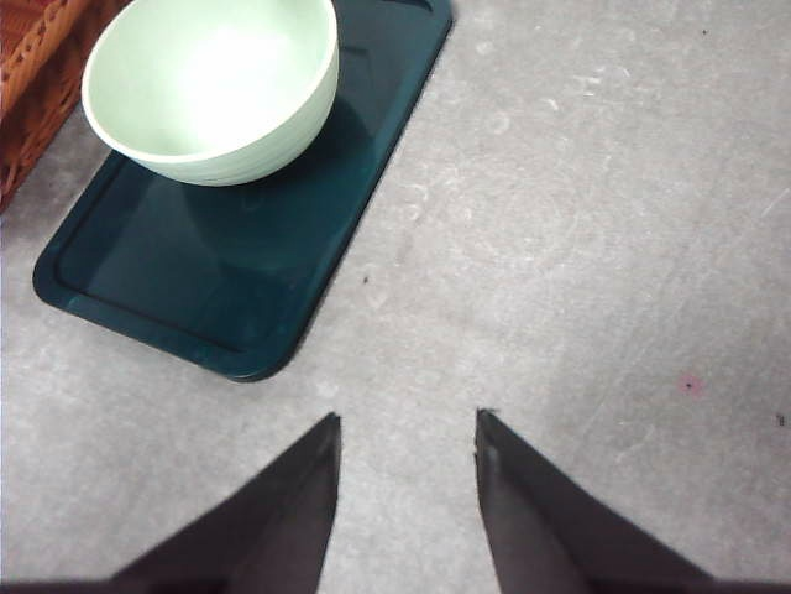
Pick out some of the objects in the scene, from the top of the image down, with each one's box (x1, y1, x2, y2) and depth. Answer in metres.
light green bowl: [82, 0, 339, 186], 0.327 m
brown wicker basket: [0, 0, 130, 212], 0.303 m
dark green tray: [33, 0, 451, 380], 0.295 m

